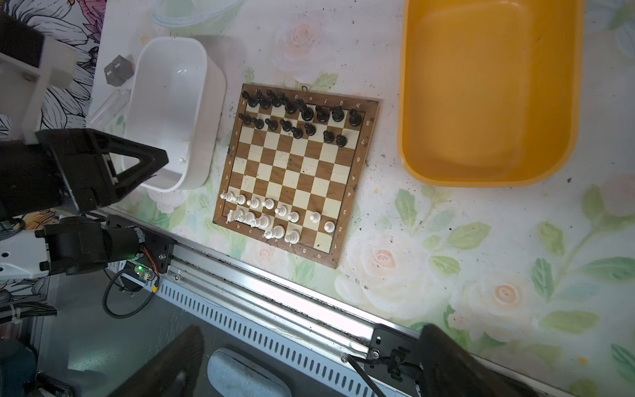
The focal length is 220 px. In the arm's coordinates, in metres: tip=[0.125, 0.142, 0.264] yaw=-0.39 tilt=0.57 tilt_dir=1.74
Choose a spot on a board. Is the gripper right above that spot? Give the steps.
Board: pixel (305, 172)
Where the gripper would land: (363, 246)
Gap right in the picture ≈ -0.088 m
Gap up in the picture ≈ 0.108 m
Picture right, in the arm's axes = (cos(yaw), sin(yaw)) = (cos(-0.39), sin(-0.39)) = (0.925, -0.380)
Picture up, in the arm's axes = (-sin(yaw), cos(yaw)) = (0.380, 0.925)
Move = gap right × picture right + gap up × picture up = -0.088 × (0.925, -0.380) + 0.108 × (0.380, 0.925) = (-0.040, 0.133) m
Goal = tip + move = (0.125, 0.142) + (-0.040, 0.133) = (0.085, 0.275) m
Length of the move = √((-0.040)² + 0.133²) = 0.139 m
Lined up (within 0.02 m)? 0.139 ≥ 0.02, so no
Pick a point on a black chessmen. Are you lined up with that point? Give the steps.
Black chessmen: pixel (356, 117)
Where the gripper would land: (363, 246)
Gap right in the picture ≈ -0.006 m
Gap up in the picture ≈ 0.174 m
Picture right, in the arm's axes = (cos(yaw), sin(yaw)) = (cos(-0.39), sin(-0.39)) = (0.925, -0.380)
Picture up, in the arm's axes = (-sin(yaw), cos(yaw)) = (0.380, 0.925)
Move = gap right × picture right + gap up × picture up = -0.006 × (0.925, -0.380) + 0.174 × (0.380, 0.925) = (0.061, 0.163) m
Goal = tip + move = (0.125, 0.142) + (0.061, 0.163) = (0.186, 0.305) m
Length of the move = √(0.061² + 0.163²) = 0.174 m
Lined up (within 0.02 m)? 0.174 ≥ 0.02, so no
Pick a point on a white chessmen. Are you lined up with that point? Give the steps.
White chessmen: pixel (292, 237)
Where the gripper would land: (363, 246)
Gap right in the picture ≈ -0.104 m
Gap up in the picture ≈ 0.013 m
Picture right, in the arm's axes = (cos(yaw), sin(yaw)) = (cos(-0.39), sin(-0.39)) = (0.925, -0.380)
Picture up, in the arm's axes = (-sin(yaw), cos(yaw)) = (0.380, 0.925)
Move = gap right × picture right + gap up × picture up = -0.104 × (0.925, -0.380) + 0.013 × (0.380, 0.925) = (-0.091, 0.052) m
Goal = tip + move = (0.125, 0.142) + (-0.091, 0.052) = (0.034, 0.194) m
Length of the move = √((-0.091)² + 0.052²) = 0.105 m
Lined up (within 0.02 m)? 0.105 ≥ 0.02, so no
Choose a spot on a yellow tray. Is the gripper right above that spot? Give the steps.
Yellow tray: pixel (492, 57)
Where the gripper would land: (363, 246)
Gap right in the picture ≈ 0.167 m
Gap up in the picture ≈ 0.237 m
Picture right, in the arm's axes = (cos(yaw), sin(yaw)) = (cos(-0.39), sin(-0.39)) = (0.925, -0.380)
Picture up, in the arm's axes = (-sin(yaw), cos(yaw)) = (0.380, 0.925)
Move = gap right × picture right + gap up × picture up = 0.167 × (0.925, -0.380) + 0.237 × (0.380, 0.925) = (0.245, 0.156) m
Goal = tip + move = (0.125, 0.142) + (0.245, 0.156) = (0.370, 0.298) m
Length of the move = √(0.245² + 0.156²) = 0.290 m
Lined up (within 0.02 m)? 0.290 ≥ 0.02, so no
